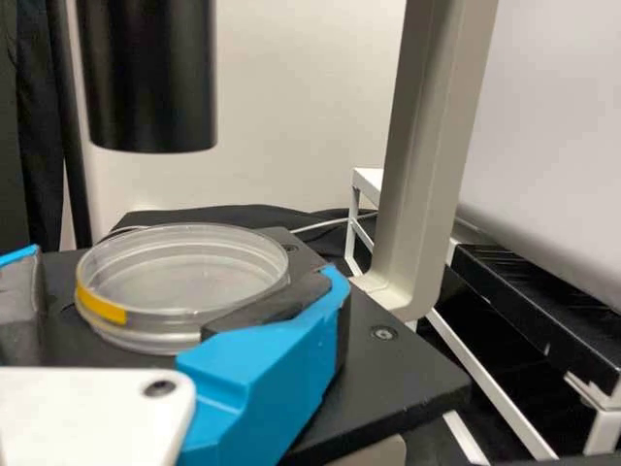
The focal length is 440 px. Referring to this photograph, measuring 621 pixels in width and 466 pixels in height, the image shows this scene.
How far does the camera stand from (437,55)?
208 millimetres

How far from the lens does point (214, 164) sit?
2.860 ft

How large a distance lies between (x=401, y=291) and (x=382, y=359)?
82 mm

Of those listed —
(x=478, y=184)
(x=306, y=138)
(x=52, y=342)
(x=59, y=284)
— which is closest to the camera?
(x=52, y=342)

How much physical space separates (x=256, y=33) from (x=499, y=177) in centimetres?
61.7

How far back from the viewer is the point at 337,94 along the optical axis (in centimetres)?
87.3

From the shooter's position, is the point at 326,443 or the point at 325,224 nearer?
the point at 326,443

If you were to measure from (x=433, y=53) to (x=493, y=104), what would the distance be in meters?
0.148

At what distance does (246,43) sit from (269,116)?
0.135 meters

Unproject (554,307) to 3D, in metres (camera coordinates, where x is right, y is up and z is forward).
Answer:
(0.156, -0.049, 0.277)

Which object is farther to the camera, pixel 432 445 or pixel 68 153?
pixel 68 153

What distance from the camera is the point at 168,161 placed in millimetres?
850

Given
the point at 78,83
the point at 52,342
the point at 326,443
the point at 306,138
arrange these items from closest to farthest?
the point at 326,443, the point at 52,342, the point at 78,83, the point at 306,138

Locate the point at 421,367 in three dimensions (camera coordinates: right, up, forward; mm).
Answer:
(45, -54, 172)

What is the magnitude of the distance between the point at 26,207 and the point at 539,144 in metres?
0.831

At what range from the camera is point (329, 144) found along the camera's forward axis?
0.909 m

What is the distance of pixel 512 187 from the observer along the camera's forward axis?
12.31 inches

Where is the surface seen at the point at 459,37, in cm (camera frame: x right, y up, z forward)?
(6.8, 8.6, 19.7)

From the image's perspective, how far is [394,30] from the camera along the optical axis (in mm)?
850

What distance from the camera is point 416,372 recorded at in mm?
169

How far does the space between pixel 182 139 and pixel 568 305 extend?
0.853 feet

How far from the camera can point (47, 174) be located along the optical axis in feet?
2.550

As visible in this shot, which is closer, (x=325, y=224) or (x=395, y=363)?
(x=395, y=363)
